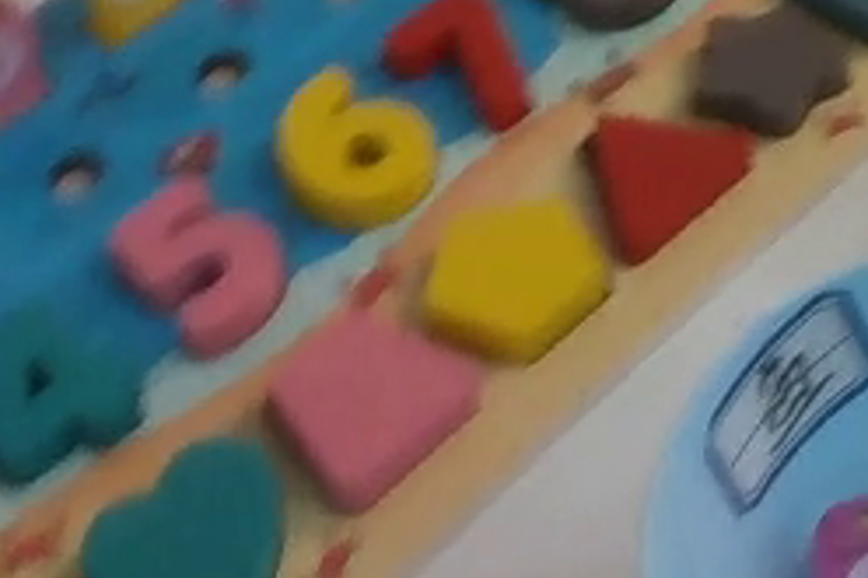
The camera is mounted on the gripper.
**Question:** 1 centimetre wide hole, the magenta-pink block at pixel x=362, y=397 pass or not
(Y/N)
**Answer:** N

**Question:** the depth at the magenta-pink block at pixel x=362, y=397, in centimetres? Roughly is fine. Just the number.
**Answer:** 42

